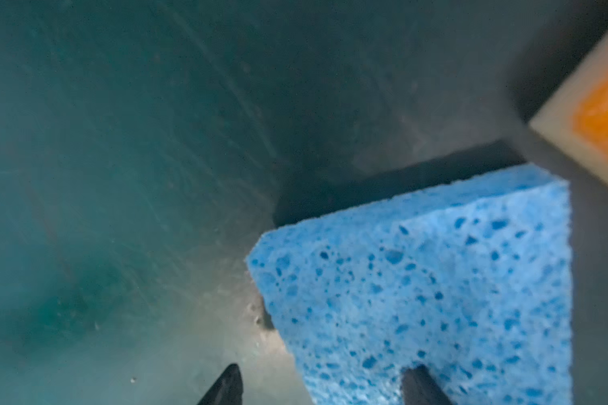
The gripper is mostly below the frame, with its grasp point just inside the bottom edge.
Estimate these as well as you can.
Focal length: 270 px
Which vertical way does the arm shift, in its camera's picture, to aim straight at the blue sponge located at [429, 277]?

Up.

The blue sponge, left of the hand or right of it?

Right.

